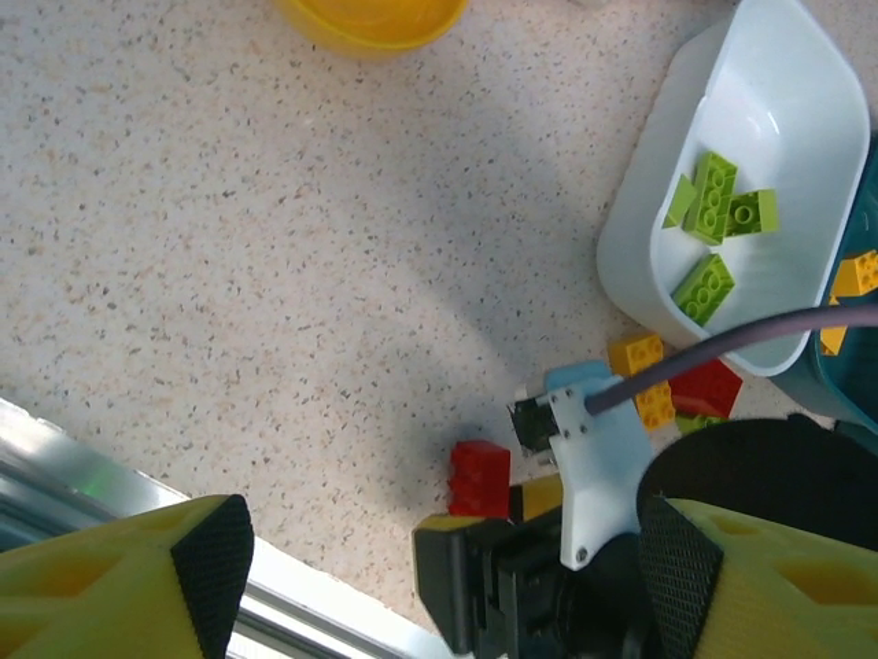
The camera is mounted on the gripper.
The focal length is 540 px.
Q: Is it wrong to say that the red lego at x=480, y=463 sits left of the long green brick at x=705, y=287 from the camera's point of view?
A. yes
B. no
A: B
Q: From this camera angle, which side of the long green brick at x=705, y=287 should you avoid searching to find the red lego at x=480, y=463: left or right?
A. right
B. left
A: A
